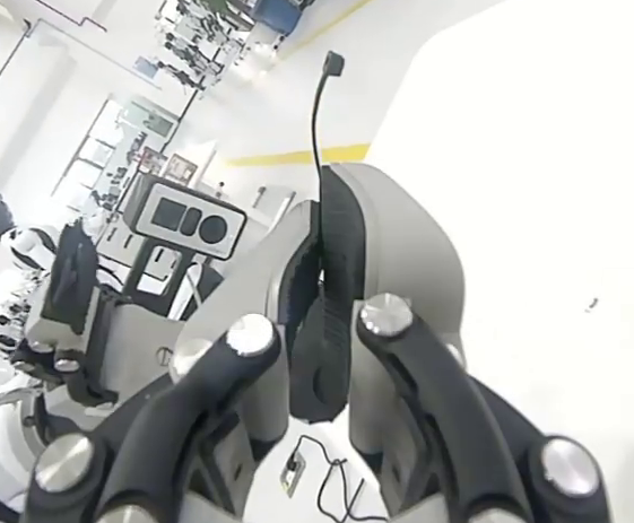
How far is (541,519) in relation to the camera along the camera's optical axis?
7.0 centimetres

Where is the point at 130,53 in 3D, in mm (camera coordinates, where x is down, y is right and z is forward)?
(-2826, -2505, 6427)

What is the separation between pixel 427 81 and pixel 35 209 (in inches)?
273.03

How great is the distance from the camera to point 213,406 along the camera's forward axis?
0.264 feet

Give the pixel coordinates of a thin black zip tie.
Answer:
[331, 67]

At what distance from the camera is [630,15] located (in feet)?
1.430

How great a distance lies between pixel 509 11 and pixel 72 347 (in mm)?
645

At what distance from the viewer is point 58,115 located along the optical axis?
646.7 centimetres

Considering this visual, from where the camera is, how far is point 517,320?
41.6cm

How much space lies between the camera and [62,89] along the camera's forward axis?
6.435 m

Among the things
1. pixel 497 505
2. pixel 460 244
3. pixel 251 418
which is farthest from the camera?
pixel 460 244

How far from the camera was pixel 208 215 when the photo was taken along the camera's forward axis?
30.6cm

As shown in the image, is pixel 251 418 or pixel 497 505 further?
pixel 251 418

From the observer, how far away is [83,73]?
6.457 metres

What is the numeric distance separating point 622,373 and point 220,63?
631.7cm

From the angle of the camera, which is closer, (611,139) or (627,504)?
(627,504)

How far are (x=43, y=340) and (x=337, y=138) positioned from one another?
9.283 ft

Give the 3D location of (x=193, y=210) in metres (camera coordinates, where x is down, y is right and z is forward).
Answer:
(-0.033, -0.074, 0.302)
